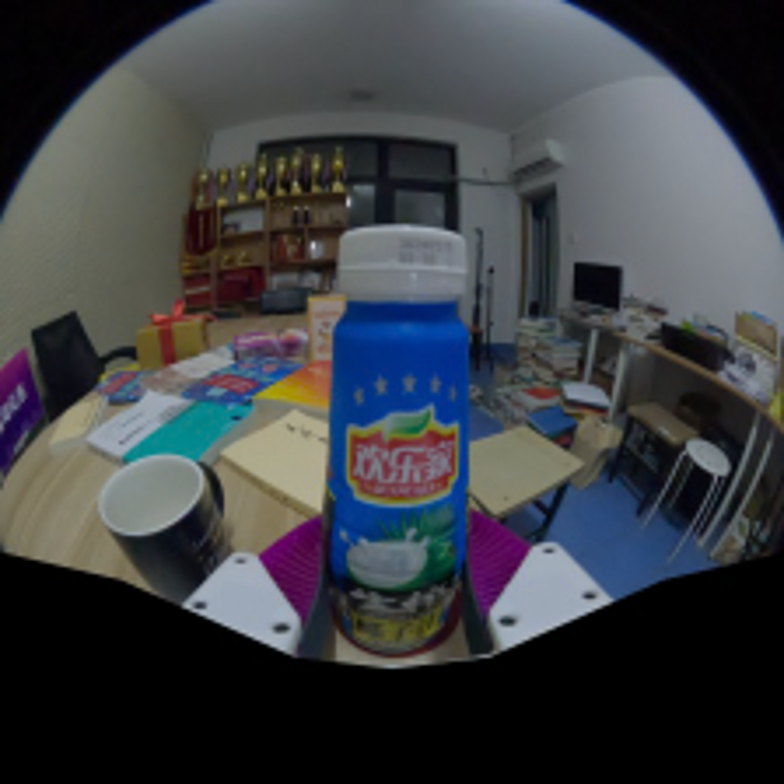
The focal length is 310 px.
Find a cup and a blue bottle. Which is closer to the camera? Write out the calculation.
Cup: at (166, 512), depth ≈ 16.7 cm
Blue bottle: at (397, 509), depth ≈ 9.0 cm
Compare the depths: 9.0 < 16.7
Answer: blue bottle
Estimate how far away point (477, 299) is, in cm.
340.1
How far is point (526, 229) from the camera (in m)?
3.16
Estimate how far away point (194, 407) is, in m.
0.45
